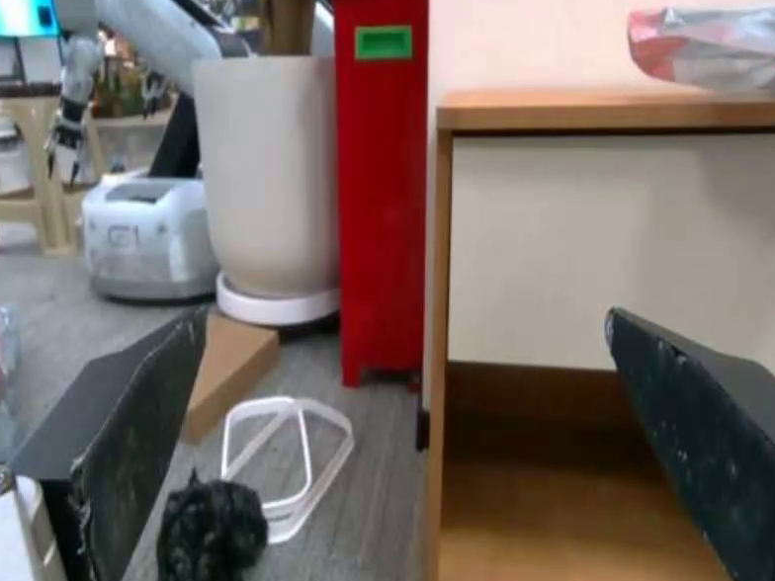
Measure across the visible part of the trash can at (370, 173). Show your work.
Real size ≈ 15.6 cm
Edges: (338, 173), (425, 173)
Size in the image = 425 - 338 = 87 px
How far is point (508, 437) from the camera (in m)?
0.73
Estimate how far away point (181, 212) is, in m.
1.29
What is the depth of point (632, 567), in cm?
53.2
